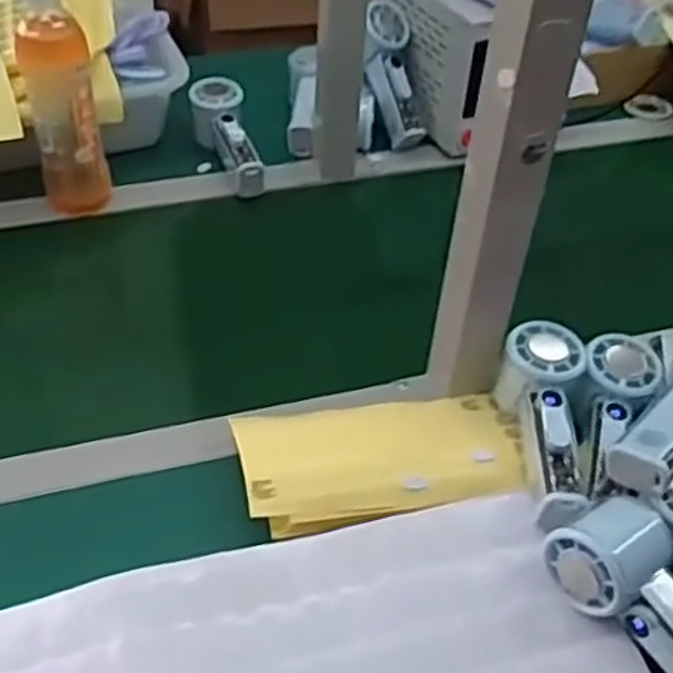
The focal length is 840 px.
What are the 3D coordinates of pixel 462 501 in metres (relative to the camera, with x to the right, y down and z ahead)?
(0.086, 0.113, 0.571)

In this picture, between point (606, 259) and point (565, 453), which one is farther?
point (606, 259)

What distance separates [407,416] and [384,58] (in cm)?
47.2

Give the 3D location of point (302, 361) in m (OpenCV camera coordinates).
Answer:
(-0.044, 0.033, 1.049)

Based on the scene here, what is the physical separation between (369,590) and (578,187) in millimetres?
841

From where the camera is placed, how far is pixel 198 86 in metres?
0.900

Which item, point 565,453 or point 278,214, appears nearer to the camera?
point 565,453

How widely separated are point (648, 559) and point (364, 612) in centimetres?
17.2

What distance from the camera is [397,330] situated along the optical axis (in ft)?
3.342

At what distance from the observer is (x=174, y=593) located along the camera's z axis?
0.497 metres

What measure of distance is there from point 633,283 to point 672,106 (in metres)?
0.270

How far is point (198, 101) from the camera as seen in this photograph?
89.0 centimetres

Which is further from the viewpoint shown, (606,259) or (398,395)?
(606,259)

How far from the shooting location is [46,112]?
29.31 inches

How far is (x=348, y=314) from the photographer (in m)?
1.024

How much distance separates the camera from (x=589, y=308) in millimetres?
1282

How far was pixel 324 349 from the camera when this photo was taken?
1.042m

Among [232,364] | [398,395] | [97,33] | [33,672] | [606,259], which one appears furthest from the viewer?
[606,259]

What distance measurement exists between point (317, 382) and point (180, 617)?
583mm

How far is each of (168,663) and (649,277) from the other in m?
0.949

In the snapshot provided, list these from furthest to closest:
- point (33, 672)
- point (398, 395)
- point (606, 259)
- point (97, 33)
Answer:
point (606, 259) > point (97, 33) > point (398, 395) > point (33, 672)

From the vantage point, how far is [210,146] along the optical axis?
2.976ft

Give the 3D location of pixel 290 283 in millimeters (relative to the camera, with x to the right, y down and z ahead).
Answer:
(-57, -63, 1016)
